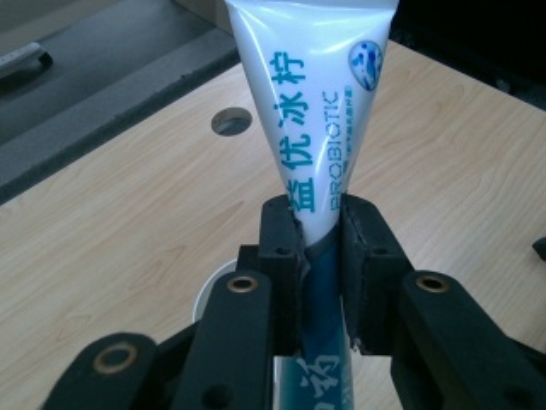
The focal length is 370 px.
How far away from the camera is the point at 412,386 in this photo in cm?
6.8

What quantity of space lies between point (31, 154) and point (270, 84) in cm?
156.3

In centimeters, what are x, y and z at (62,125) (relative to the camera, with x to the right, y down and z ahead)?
(-81.2, -30.6, 143.0)

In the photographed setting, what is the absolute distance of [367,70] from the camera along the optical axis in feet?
0.27

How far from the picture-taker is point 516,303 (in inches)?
11.31

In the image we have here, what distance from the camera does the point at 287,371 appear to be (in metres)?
0.09

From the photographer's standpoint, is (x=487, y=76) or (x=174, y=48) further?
(x=174, y=48)

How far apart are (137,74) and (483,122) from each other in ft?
4.89

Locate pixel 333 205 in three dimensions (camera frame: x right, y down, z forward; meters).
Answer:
(0.015, 0.000, 0.092)

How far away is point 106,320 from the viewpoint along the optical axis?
1.045 feet

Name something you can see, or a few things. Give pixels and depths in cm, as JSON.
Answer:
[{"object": "toothpaste tube", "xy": [313, 103], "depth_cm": 8.2}]

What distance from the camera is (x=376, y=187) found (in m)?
0.36

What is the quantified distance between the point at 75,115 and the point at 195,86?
1.571 feet

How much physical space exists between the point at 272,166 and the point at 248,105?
10.7cm

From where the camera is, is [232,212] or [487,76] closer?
[232,212]

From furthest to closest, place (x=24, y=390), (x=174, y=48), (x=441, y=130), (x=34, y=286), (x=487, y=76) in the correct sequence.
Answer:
(x=174, y=48)
(x=487, y=76)
(x=441, y=130)
(x=34, y=286)
(x=24, y=390)

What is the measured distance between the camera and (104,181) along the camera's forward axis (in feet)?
1.34

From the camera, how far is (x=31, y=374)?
0.30 metres
